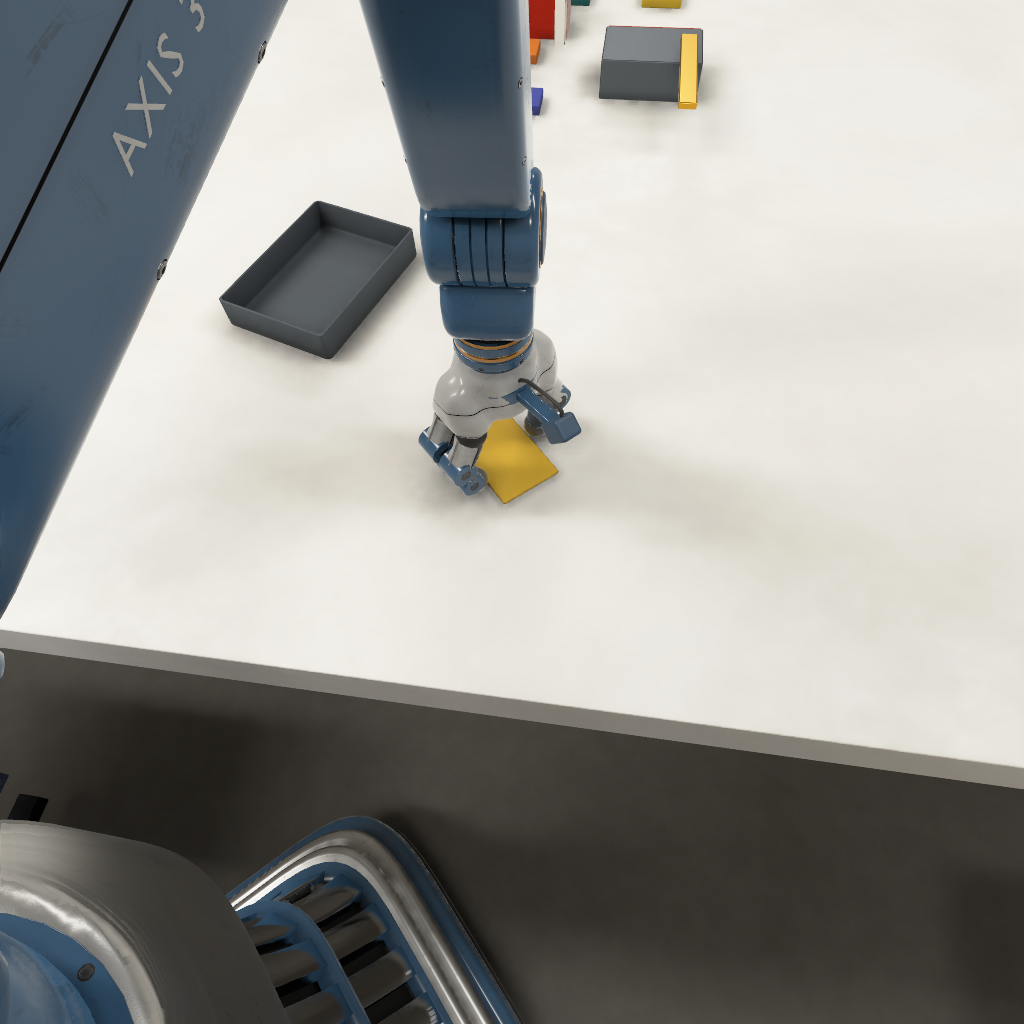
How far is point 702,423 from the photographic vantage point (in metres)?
0.642

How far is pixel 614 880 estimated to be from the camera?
1118 mm

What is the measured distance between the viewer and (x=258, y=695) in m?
1.297

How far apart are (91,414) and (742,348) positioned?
2.164ft

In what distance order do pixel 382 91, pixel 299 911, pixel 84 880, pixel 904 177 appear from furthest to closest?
1. pixel 382 91
2. pixel 904 177
3. pixel 299 911
4. pixel 84 880

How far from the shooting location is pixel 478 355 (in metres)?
0.482

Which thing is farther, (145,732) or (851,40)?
(145,732)

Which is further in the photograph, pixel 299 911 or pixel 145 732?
pixel 145 732

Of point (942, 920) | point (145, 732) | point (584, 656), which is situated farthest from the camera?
point (145, 732)

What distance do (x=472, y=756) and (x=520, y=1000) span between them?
14.41 inches

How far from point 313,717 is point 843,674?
39.78 inches

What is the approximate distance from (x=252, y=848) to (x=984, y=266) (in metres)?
1.332

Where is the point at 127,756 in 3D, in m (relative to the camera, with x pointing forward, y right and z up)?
(1.247, -0.700, -0.445)

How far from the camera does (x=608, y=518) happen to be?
0.592 metres

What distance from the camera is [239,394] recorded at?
2.230 feet

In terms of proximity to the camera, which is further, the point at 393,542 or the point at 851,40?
the point at 851,40

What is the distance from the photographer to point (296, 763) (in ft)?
4.036

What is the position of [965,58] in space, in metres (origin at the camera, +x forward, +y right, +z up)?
(0.954, 0.631, 0.631)

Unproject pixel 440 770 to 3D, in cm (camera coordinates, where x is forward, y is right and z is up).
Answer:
(121.5, -12.7, -45.9)

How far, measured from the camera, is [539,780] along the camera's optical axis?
120.1cm

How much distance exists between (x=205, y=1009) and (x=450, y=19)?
17.44 inches

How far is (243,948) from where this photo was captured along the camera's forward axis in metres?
0.423

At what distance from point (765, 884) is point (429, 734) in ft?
2.002
